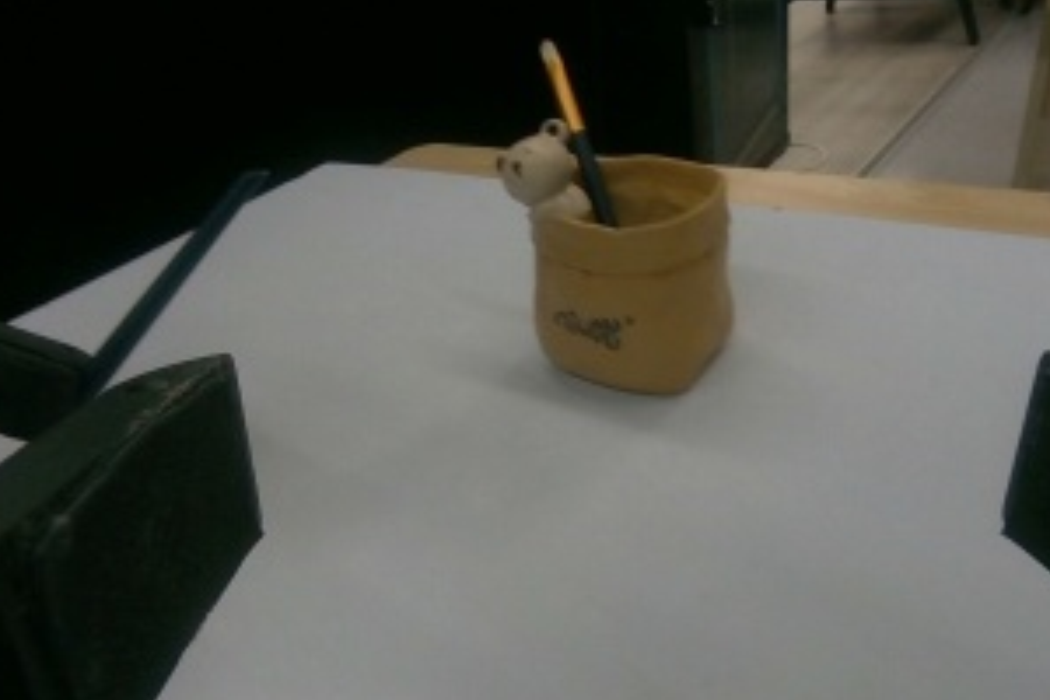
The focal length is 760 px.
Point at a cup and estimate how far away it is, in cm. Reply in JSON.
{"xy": [631, 295], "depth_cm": 28.6}
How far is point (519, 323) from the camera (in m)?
0.382
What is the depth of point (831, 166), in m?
2.186
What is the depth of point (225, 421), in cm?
8.3
